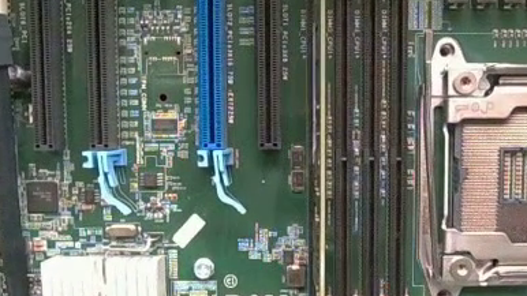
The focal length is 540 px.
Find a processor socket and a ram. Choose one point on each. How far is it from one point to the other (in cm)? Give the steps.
Processor socket: pixel (526, 173), depth ≈ 20.5 cm
Ram: pixel (322, 117), depth ≈ 20.0 cm
Gap in the image plane ≈ 8.1 cm
Depth gap = 20.5 - 20.0 = 0.5 cm
Distance = √(gap in the image plane² + depth gap²) = √(8.1² + 0.5²) = 8.1 cm
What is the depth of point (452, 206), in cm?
20.5
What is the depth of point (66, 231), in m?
0.21
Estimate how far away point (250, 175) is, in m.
0.21
